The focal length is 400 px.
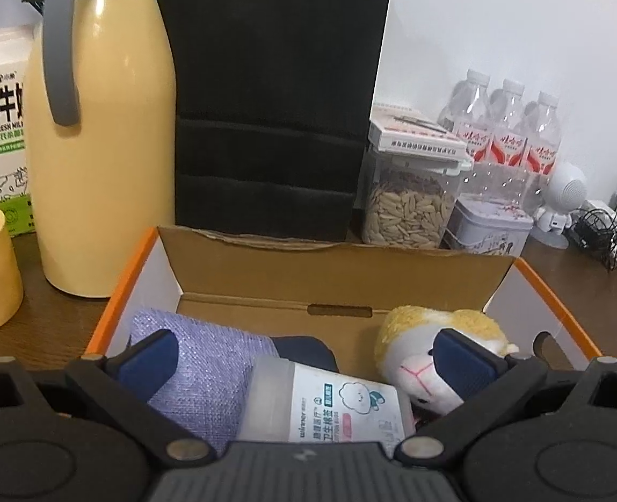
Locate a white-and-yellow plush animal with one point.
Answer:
(427,357)

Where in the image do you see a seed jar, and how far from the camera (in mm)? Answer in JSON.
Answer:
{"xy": [408, 201], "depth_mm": 436}

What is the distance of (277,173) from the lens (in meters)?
0.425

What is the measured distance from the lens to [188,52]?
1.183 feet

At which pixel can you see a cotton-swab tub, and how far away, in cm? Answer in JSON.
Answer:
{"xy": [336, 407], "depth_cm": 17.8}

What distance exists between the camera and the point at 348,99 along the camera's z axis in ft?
1.265

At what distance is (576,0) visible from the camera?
422 mm

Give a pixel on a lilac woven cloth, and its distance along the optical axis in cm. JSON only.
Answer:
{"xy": [207, 357], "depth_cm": 20.8}

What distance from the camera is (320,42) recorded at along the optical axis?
35.9cm

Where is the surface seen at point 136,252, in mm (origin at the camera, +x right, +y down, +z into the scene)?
(-121, 2, 264)

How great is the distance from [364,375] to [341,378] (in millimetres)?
107

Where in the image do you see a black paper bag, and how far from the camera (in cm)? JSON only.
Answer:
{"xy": [276, 89], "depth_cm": 38.3}

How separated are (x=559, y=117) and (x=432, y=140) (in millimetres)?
334

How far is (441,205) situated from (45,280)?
0.425 meters

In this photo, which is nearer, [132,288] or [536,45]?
[132,288]

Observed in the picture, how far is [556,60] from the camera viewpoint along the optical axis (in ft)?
1.560

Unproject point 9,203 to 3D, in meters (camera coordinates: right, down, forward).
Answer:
(-0.329, -0.048, 0.350)

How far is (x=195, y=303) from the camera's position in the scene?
333mm

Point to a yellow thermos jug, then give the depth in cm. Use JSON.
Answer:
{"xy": [105, 132], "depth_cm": 25.3}

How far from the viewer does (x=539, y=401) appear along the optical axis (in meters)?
0.082

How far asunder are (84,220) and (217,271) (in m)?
0.117

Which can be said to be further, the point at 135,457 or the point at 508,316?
the point at 508,316

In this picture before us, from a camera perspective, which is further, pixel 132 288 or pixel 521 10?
pixel 521 10
